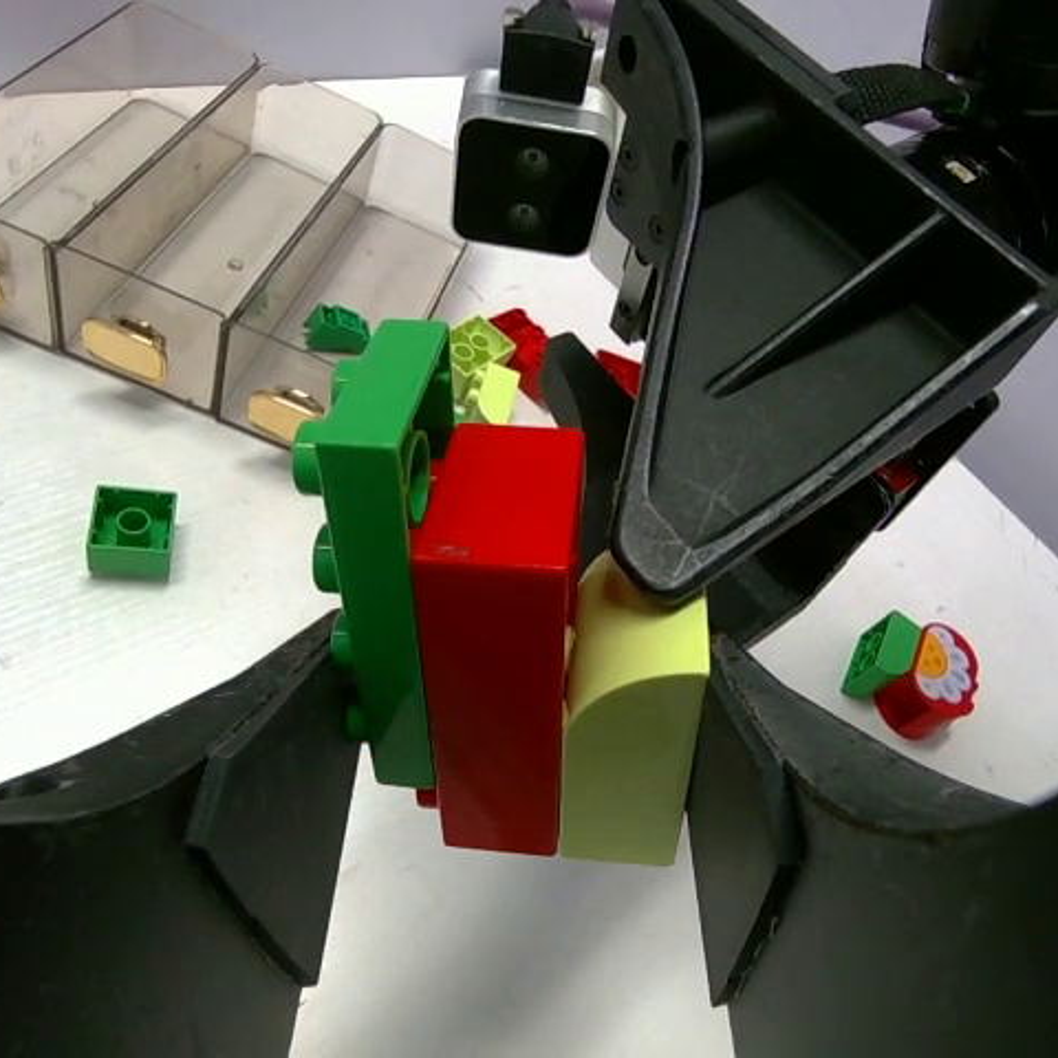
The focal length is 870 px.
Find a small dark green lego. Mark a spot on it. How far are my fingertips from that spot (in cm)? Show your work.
Where the fingertips would meet: at (520, 634), depth: about 14.9 cm
Small dark green lego: at (135, 519), depth: about 36.4 cm
Forward = object depth - fingertip depth = 36.4 - 14.9 = 21.5 cm
Right of the fingertips: about -17.1 cm
Down from the fingertips: about -2.4 cm
Distance = sqrt(forward^2 + right^2 + down^2) = sqrt(21.5^2 + (-17.1)^2 + (-2.4)^2) = 27.6 cm
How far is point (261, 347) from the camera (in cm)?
38.8
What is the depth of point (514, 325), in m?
0.525
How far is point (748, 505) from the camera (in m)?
0.125
